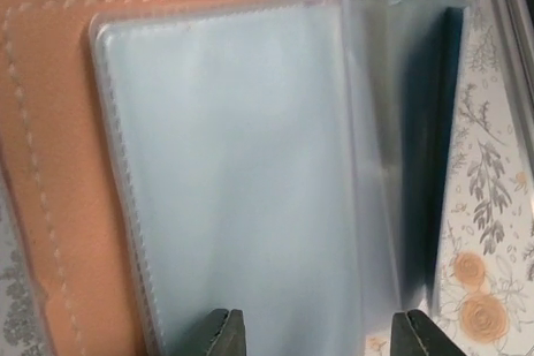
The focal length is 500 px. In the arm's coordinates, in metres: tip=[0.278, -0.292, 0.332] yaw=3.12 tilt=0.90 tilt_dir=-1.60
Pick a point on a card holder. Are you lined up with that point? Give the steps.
Card holder: pixel (279, 98)
Where the gripper would land if it went straight down: (320, 349)
Error right in the picture ≈ -0.007 m
Error up in the picture ≈ 0.042 m
Picture right, in the arm's axes = (cos(yaw), sin(yaw)) = (cos(3.12), sin(3.12)) = (-1.000, 0.022)
Picture up, in the arm's axes = (-sin(yaw), cos(yaw)) = (-0.022, -1.000)
Move = error right × picture right + error up × picture up = -0.007 × (-1.000, 0.022) + 0.042 × (-0.022, -1.000) = (0.006, -0.042) m
Target = tip + move = (0.278, -0.292) + (0.006, -0.042) = (0.284, -0.334) m
Length of the move = √(0.006² + (-0.042)²) = 0.042 m
Lined up (within 0.02 m)? 0.042 ≥ 0.02, so no
